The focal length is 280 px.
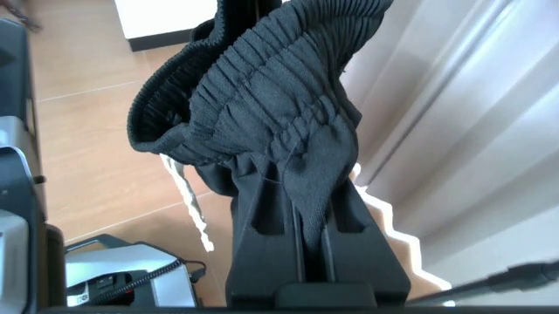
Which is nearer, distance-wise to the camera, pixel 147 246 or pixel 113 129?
pixel 147 246

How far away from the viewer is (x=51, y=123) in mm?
1330

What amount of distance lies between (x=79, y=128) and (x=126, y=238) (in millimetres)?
629

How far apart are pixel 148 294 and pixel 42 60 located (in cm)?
151.3

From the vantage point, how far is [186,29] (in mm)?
1796

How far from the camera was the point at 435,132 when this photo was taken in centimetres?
92.8

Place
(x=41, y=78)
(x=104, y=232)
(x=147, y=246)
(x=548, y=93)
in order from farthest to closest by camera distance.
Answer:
(x=41, y=78), (x=104, y=232), (x=147, y=246), (x=548, y=93)

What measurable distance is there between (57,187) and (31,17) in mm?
1281

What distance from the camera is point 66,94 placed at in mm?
1435

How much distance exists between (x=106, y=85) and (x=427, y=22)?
153.5 centimetres

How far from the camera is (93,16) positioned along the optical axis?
1812mm

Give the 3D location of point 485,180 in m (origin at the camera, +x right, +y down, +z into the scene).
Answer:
(0.629, 0.067, 0.837)

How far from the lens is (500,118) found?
72.4 cm

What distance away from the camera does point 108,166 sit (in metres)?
1.26

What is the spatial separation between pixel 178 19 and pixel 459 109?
164.1 centimetres

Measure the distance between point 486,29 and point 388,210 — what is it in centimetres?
84.9

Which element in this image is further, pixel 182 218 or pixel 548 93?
pixel 182 218

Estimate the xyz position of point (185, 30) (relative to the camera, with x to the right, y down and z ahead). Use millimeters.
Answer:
(-589, -823, 1791)

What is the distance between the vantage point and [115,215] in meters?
1.15

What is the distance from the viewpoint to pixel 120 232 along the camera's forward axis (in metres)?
1.11

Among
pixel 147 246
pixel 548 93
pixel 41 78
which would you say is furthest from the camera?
pixel 41 78

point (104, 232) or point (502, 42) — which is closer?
point (502, 42)

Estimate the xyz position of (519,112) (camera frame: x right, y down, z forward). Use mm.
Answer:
(598, -113, 681)
